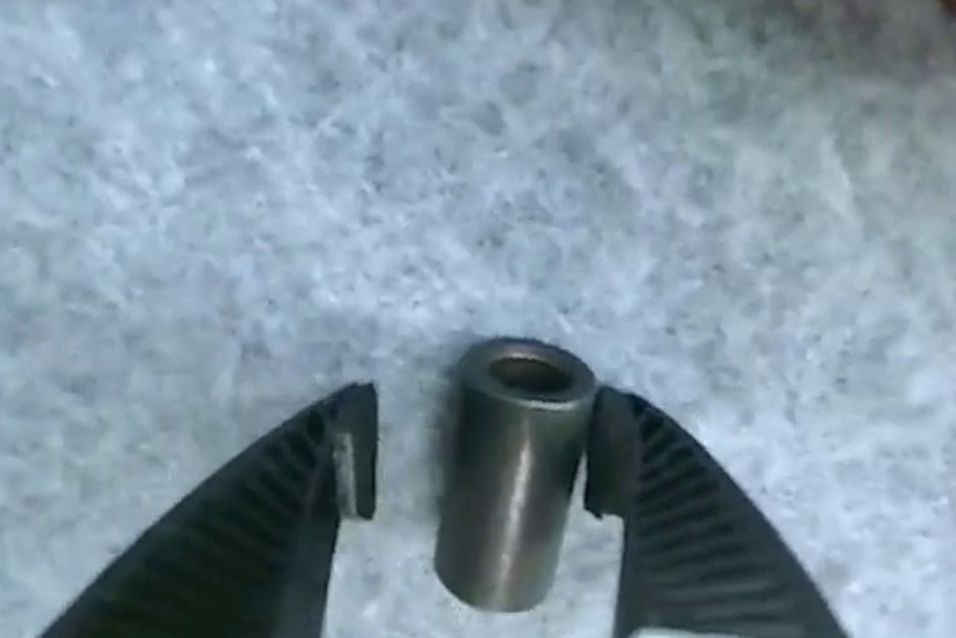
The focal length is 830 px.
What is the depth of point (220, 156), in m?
0.10
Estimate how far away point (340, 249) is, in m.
0.11
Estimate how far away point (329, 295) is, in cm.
10.8
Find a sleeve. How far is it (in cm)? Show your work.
Pixel: (510, 509)
Endpoints: (474, 606), (535, 340)
Apparent span = √((535 - 474)² + (606 - 340)²) = 273 px
Actual span ≈ 3.8 cm
Distance = focal length · actual span / apparent span = 830 · 3.8 / 273 = 11.6 cm
